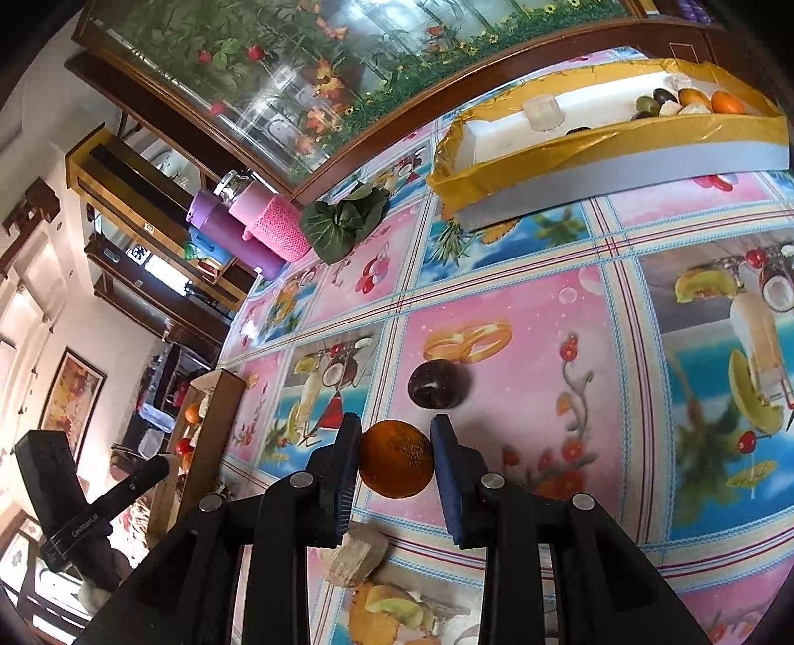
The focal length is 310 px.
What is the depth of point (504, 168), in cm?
14.7
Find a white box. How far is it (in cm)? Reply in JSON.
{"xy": [586, 149], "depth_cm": 11.5}
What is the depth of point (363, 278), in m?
0.280
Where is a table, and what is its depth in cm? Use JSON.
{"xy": [521, 348], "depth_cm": 13.8}
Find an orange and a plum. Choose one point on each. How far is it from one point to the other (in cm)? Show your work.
Orange: at (396, 459), depth ≈ 10.8 cm
Plum: at (437, 385), depth ≈ 13.9 cm
Offset in the image plane ≈ 3.1 cm
Depth offset = 13.9 - 10.8 = 3.1 cm
Total distance = sqrt(offset in the image plane^2 + depth offset^2) = sqrt(3.1^2 + 3.1^2) = 4.4 cm
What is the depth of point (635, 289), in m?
0.107
